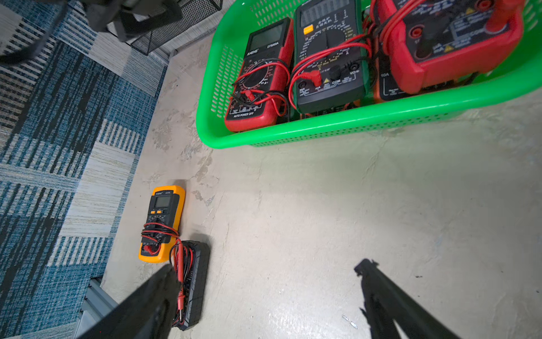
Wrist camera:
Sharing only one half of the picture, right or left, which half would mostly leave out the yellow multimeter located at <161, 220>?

right

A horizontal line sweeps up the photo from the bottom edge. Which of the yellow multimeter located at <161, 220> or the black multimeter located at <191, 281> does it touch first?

the black multimeter

